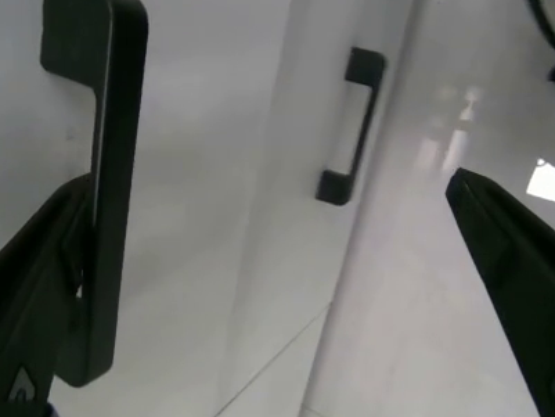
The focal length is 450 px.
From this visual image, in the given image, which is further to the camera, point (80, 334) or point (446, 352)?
point (446, 352)

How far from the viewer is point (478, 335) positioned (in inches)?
18.52

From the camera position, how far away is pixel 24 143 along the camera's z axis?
10.2 cm

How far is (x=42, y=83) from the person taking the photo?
0.332 feet

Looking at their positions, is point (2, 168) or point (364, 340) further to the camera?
point (364, 340)

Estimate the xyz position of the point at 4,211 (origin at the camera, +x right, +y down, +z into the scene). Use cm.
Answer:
(-6.4, 0.1, 10.2)

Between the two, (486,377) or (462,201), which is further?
(486,377)

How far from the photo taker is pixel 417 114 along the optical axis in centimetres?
45.9

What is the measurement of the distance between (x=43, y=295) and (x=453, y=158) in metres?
0.430

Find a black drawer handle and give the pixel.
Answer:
(101,168)

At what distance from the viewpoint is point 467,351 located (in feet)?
1.570

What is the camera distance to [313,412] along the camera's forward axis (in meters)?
0.585

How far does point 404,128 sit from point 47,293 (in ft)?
1.400

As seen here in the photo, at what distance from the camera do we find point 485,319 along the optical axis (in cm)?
46.5

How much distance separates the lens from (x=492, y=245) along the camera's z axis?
0.111 meters

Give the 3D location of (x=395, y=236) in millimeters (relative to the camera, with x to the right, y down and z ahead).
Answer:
(124, 30, 490)

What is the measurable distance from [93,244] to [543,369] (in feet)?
0.334

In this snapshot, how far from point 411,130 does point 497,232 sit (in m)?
0.374
